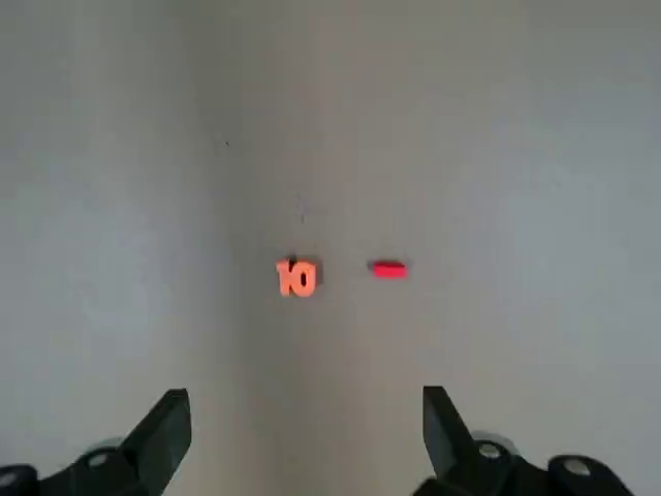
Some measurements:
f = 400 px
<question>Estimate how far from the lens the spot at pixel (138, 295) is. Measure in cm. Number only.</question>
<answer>42.8</answer>
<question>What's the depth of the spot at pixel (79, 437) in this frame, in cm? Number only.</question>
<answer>48.9</answer>
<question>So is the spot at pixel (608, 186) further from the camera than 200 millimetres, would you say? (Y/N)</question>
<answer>Y.</answer>
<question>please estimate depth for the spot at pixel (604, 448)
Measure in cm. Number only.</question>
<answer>46.3</answer>
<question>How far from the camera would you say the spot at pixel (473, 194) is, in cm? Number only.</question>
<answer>38.2</answer>
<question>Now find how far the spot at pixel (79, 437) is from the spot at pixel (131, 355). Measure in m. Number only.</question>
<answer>0.144</answer>
